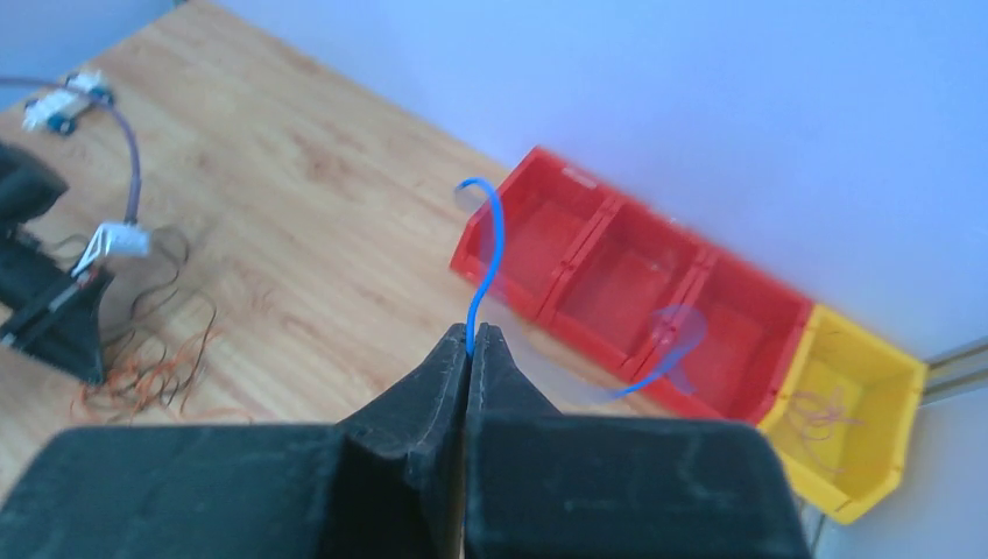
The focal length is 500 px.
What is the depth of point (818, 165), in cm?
43.8
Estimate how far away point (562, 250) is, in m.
0.639
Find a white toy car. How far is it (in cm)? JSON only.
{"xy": [53, 111], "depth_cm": 67.5}
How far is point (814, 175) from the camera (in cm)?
44.7
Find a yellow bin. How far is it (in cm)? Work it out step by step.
Position in the image: (834, 425)
Endpoints: (807, 500), (882, 341)
Size in pixels = √((882 − 807)² + (500 − 341)²) = 176 px
Actual size ≈ 18.6 cm
Depth = focal length × actual size / size in pixels = 500 × 18.6 / 176 = 52.8 cm
